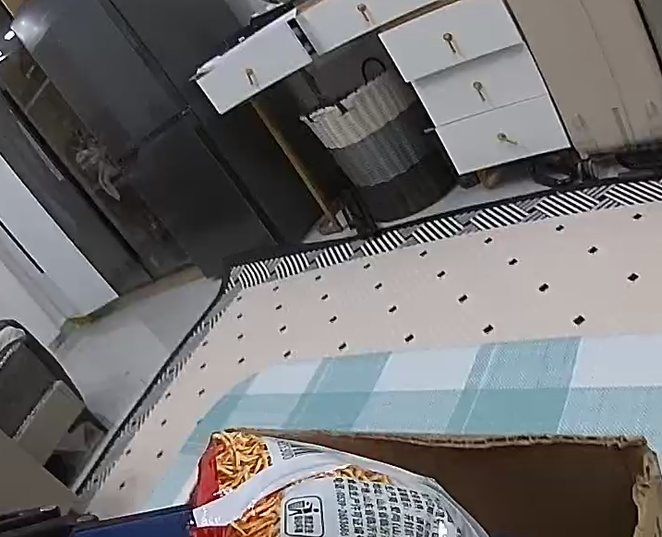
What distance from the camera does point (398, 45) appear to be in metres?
1.47

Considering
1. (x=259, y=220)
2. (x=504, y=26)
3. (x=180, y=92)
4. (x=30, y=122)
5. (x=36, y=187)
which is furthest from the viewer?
(x=36, y=187)

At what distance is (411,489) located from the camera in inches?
4.12

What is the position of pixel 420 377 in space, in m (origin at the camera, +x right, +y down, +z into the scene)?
(0.064, 0.077, 0.394)

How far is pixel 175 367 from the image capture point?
193.3 centimetres

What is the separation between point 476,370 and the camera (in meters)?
0.37

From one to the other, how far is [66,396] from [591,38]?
1911mm

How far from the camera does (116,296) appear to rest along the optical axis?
3.05 metres

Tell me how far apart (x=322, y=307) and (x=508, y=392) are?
1306mm

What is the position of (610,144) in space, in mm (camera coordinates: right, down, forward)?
(724, -368, 1366)

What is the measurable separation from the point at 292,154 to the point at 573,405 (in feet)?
5.77

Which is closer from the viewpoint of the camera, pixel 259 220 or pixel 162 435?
pixel 162 435

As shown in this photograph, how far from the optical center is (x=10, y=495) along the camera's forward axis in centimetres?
115.9

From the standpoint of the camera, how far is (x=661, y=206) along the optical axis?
116.7 centimetres

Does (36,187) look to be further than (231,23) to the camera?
Yes

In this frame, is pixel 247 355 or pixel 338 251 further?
pixel 338 251

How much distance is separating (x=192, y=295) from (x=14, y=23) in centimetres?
147.0

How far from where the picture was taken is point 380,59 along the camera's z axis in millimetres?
1974

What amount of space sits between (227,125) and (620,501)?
1.97 m

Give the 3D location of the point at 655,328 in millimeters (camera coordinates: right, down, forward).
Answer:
(564, 80, 874)

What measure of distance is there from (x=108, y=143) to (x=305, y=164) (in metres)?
0.84

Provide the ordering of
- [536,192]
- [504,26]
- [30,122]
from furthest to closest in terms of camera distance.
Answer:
[30,122] → [536,192] → [504,26]

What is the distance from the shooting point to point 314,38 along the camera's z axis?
1.56 meters
